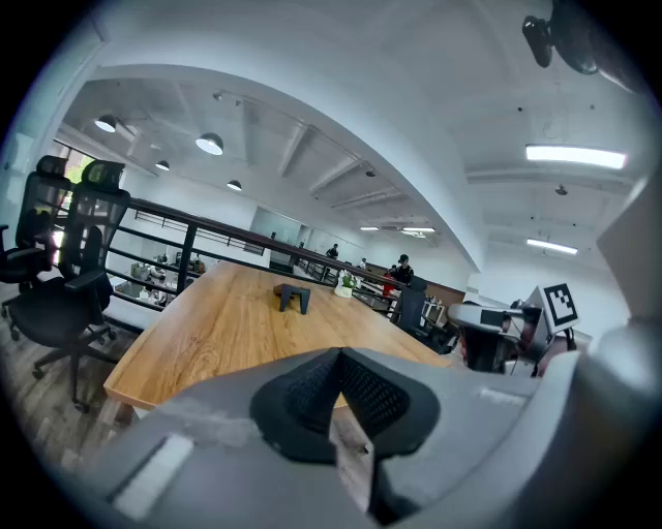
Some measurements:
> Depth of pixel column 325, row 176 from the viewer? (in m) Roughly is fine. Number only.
4.6
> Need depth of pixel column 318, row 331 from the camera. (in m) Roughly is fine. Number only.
0.5
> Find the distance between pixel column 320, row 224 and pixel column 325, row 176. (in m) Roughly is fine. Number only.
2.0
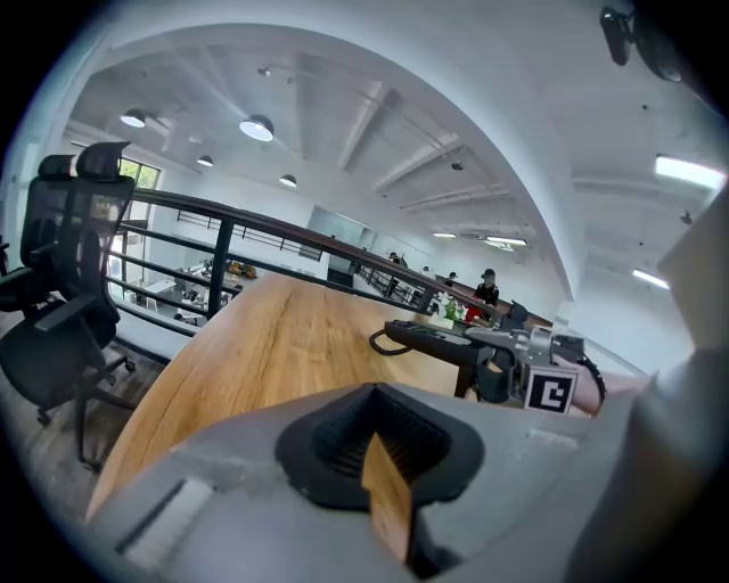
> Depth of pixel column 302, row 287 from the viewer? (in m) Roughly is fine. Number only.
0.7
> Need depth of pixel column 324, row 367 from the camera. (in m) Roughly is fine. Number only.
0.3
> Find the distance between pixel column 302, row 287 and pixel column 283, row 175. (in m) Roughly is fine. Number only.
5.2
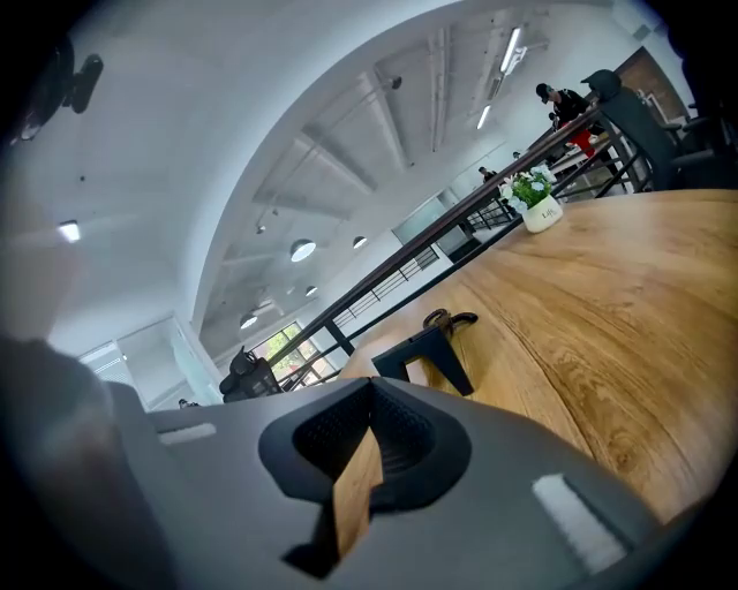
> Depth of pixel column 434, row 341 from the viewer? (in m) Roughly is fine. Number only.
0.2
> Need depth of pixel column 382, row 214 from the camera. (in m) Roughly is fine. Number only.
5.3
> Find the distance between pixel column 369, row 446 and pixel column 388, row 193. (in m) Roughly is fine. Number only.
5.8
